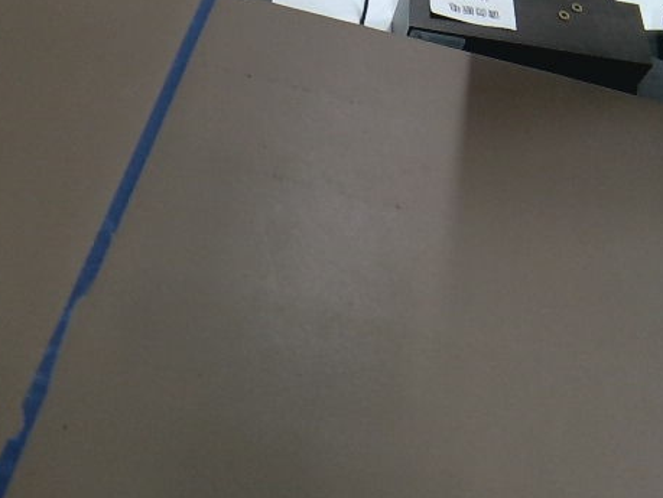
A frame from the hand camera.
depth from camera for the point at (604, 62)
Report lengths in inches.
Looks like 20.1 in.
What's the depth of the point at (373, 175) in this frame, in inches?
17.5 in or so.
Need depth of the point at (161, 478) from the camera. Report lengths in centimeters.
Estimated at 35.6 cm.
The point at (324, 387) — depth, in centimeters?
38.8 cm, roughly.
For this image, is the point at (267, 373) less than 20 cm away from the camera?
No
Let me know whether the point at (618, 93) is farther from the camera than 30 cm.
Yes
